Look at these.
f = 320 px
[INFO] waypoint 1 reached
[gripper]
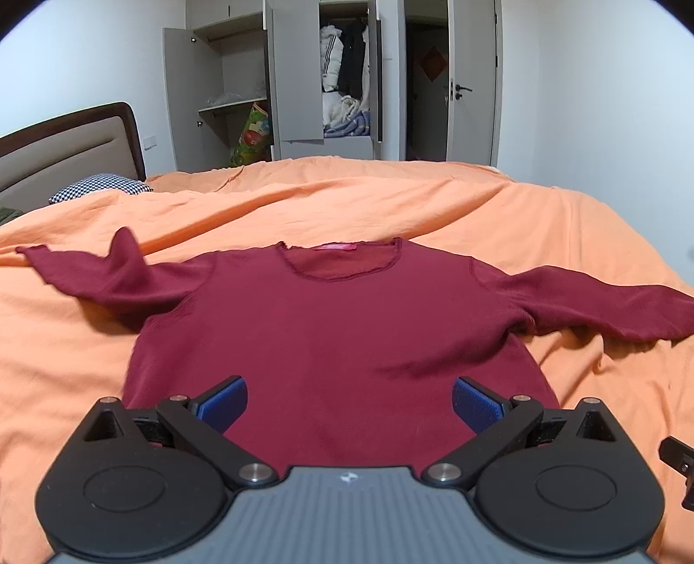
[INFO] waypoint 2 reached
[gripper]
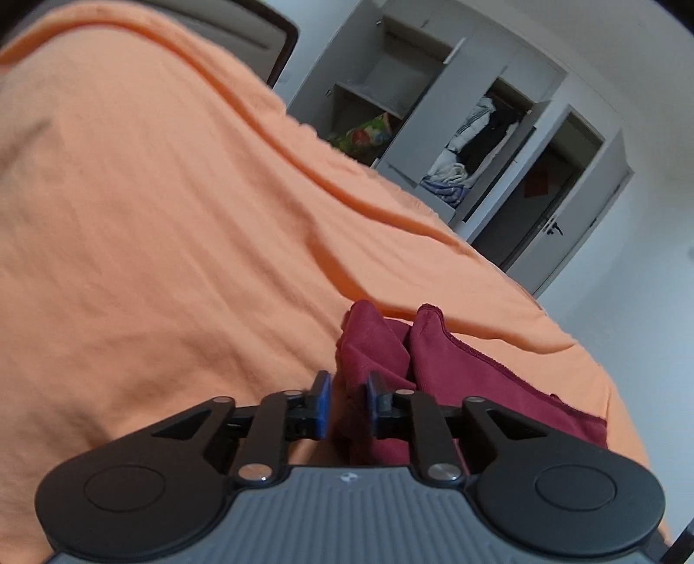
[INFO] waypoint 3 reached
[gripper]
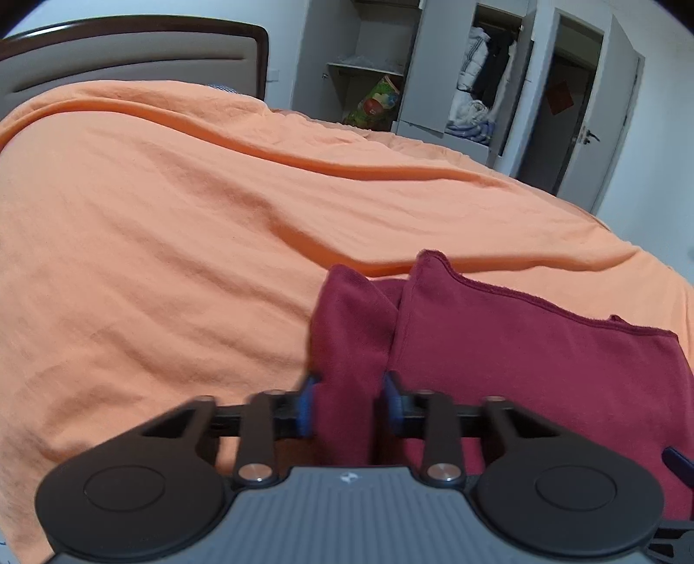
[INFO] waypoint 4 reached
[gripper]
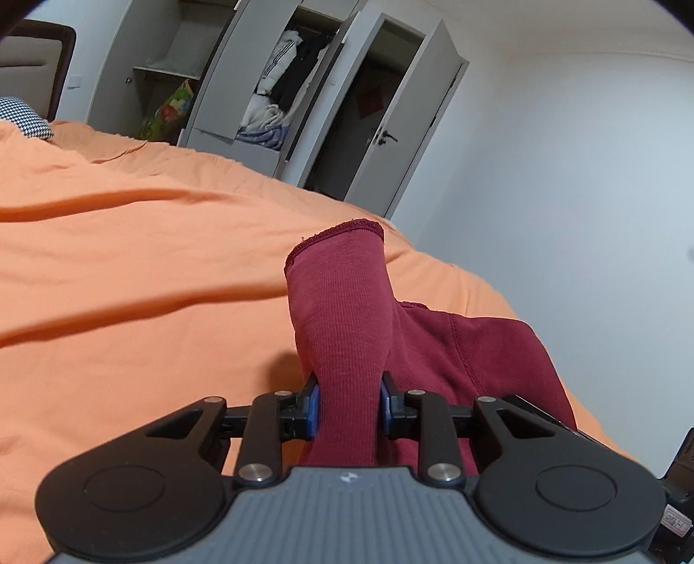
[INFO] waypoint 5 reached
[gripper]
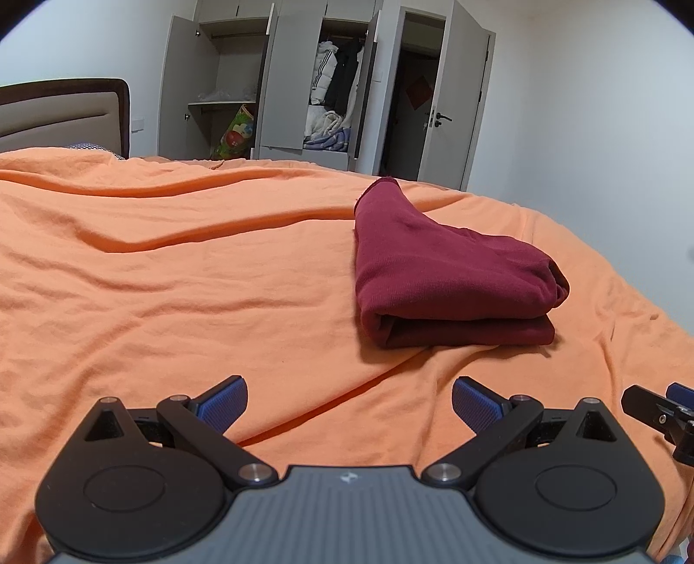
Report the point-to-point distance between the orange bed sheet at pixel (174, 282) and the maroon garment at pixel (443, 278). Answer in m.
0.26 metres
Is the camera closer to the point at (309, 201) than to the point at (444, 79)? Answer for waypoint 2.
Yes
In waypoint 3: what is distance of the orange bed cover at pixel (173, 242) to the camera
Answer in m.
0.16 metres
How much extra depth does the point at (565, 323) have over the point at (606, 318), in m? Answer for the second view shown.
0.55 metres
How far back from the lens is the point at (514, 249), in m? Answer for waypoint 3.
0.34 metres
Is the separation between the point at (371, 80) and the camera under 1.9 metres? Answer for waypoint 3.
No
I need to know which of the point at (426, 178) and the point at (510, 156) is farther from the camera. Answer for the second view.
The point at (426, 178)
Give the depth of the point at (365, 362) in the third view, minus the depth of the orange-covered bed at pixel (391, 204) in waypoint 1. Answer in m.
-0.43 metres
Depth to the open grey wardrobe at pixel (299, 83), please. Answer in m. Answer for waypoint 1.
2.26 metres
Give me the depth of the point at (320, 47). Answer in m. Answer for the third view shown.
2.23 metres
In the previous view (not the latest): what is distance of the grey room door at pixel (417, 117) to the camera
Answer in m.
2.24 metres
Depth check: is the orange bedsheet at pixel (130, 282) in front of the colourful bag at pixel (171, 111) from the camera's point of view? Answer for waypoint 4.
Yes
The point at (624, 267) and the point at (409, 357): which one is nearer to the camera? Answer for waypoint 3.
The point at (409, 357)
